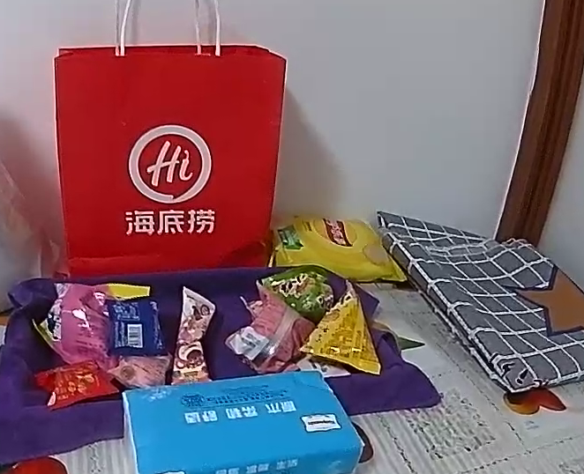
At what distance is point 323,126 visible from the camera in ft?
2.324

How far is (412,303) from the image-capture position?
25.74 inches

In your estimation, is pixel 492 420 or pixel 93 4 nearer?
pixel 492 420

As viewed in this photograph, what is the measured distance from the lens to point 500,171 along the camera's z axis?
840 mm

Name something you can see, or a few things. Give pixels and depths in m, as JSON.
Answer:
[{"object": "purple cloth", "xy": [24, 406], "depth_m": 0.355}, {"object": "snacks", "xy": [191, 344], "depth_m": 0.476}, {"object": "red paper bag", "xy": [167, 158], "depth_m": 0.543}, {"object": "blue tissue pack", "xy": [238, 440], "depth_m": 0.332}]

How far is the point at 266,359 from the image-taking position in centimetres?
46.1

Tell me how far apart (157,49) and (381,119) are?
31.3cm

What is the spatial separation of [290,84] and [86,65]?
268 millimetres

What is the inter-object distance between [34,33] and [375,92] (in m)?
0.427

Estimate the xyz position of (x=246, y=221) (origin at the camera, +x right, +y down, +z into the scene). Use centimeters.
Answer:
(-4.9, -1.7, 59.6)

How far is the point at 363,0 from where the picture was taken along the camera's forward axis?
2.117 ft

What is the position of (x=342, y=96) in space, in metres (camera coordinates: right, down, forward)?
(0.069, -0.185, 0.696)

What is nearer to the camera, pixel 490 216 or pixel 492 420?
pixel 492 420

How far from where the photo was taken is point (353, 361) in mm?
455

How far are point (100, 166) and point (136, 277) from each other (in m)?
0.126

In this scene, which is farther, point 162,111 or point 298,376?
point 162,111

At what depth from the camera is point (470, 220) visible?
0.865m

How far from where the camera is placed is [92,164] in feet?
1.709
